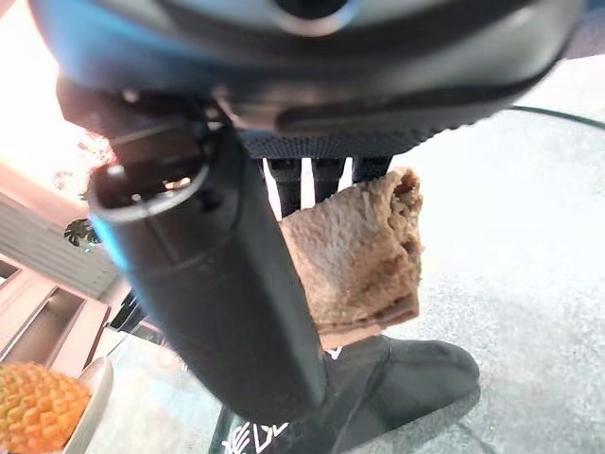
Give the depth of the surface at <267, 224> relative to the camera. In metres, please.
Approximately 0.064 metres.
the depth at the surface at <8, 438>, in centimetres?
Approximately 30.3 centimetres.
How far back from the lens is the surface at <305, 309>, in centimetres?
Approximately 8.2 centimetres.
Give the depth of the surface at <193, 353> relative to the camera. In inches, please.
Approximately 2.6 inches.
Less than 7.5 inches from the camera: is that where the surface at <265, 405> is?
Yep.
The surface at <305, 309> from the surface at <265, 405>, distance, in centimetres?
Approximately 2.9 centimetres.
